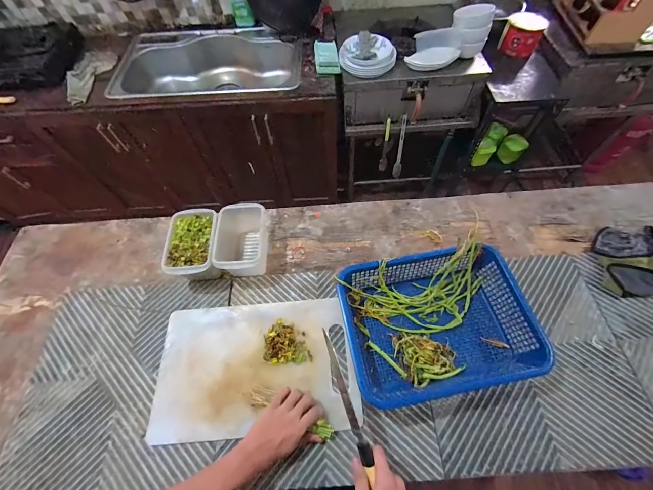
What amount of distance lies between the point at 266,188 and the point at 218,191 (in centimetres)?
25.7

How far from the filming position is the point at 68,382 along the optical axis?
599 millimetres

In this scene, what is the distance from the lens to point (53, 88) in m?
1.336

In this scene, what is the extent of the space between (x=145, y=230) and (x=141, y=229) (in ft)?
0.039

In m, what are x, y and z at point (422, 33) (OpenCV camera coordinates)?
(0.371, -0.815, 1.125)

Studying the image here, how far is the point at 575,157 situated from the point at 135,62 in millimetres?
2213

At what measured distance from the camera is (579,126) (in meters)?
1.347

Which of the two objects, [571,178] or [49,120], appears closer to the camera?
[49,120]

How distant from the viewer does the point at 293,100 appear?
1190 mm

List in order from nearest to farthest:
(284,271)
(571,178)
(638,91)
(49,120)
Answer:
(284,271)
(638,91)
(49,120)
(571,178)

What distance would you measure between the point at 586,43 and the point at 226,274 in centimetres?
150.9

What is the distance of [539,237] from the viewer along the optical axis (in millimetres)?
705

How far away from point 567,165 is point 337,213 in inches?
60.67

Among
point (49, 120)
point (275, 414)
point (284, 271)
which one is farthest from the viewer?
point (49, 120)

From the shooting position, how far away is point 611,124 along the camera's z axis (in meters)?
1.340

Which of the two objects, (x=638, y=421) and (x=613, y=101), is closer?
(x=638, y=421)

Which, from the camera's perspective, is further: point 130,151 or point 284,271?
point 130,151

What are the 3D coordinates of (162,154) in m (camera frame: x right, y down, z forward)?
(-0.807, -0.446, 1.436)

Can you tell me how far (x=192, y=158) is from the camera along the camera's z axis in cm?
145.2

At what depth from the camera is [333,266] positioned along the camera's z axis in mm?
698

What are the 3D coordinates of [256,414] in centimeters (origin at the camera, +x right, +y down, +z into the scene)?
(-13.2, 32.0, 55.0)

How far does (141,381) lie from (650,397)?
0.968 metres

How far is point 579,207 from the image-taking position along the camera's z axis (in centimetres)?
73.9
